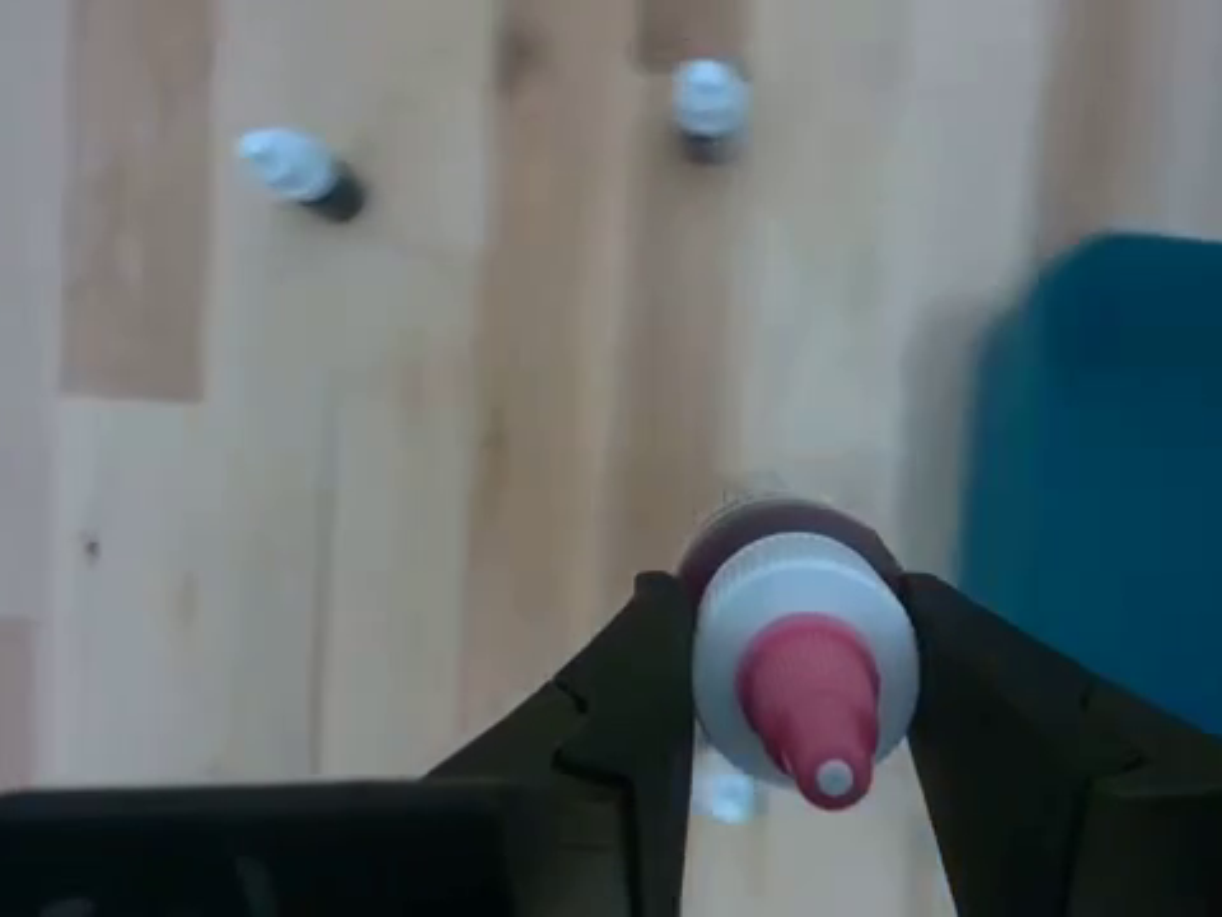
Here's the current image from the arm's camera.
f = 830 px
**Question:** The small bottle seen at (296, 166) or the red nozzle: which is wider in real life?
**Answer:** The small bottle.

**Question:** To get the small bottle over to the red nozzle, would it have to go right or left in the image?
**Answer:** Right.

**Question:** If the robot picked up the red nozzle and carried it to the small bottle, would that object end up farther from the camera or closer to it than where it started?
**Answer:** Farther.

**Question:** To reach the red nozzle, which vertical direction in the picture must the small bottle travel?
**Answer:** Down.

